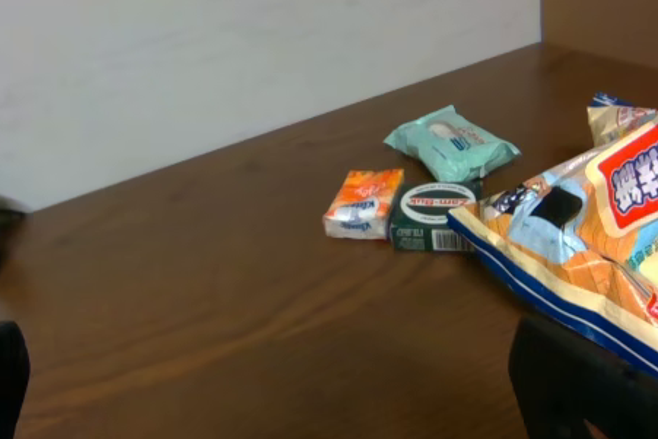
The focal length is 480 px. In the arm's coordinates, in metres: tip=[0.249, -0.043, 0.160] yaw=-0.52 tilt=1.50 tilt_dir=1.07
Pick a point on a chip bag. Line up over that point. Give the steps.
Chip bag: pixel (606, 238)
Where the gripper would land: below the picture
Error right in the picture ~ 0.159 m
Error up in the picture ~ 0.144 m
Picture right, in the arm's axes = (cos(yaw), sin(yaw)) = (cos(-0.52), sin(-0.52)) = (0.868, -0.497)
Picture up, in the arm's axes = (-sin(yaw), cos(yaw)) = (0.497, 0.868)
Move = error right * picture right + error up * picture up = 0.159 * (0.868, -0.497) + 0.144 * (0.497, 0.868) = (0.210, 0.046) m
Target = tip + move = (0.249, -0.043) + (0.210, 0.046) = (0.459, 0.003) m
Distance to move = sqrt(0.210**2 + 0.046**2) = 0.215 m
Lined up before moving (within 0.02 m)? 0.215 >= 0.02, so no
